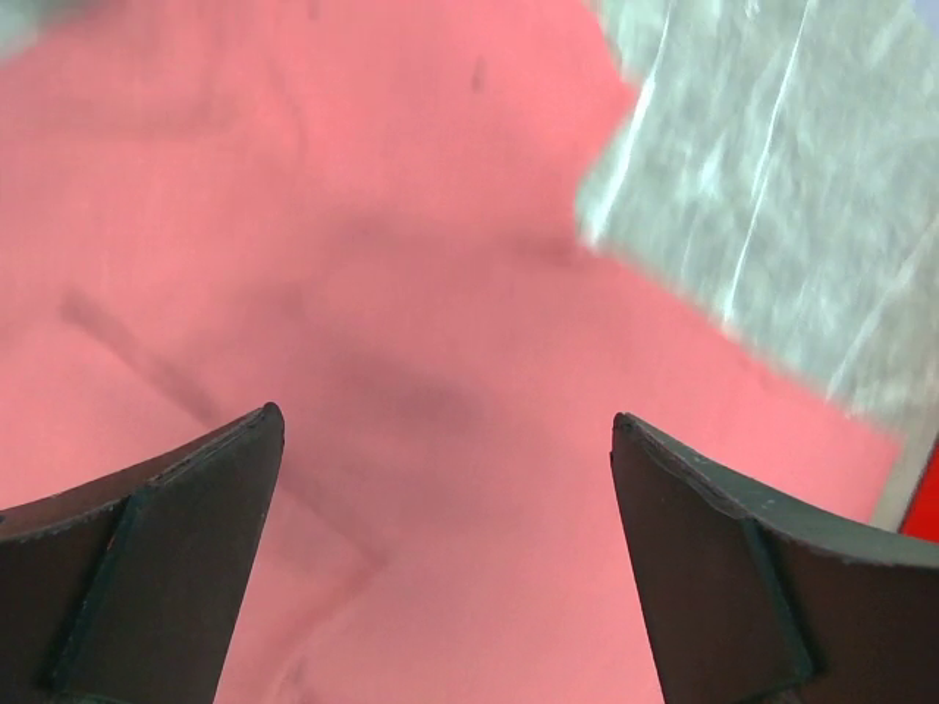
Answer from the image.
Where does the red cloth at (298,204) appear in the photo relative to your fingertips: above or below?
The red cloth at (298,204) appears above the fingertips in the photo.

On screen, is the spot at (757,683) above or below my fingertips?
The spot at (757,683) appears below the fingertips in the photo.

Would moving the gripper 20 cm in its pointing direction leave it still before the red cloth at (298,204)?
no

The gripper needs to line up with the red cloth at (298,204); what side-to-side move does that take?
To be in line with the red cloth at (298,204), the fingertips should slide 7.1 cm left.

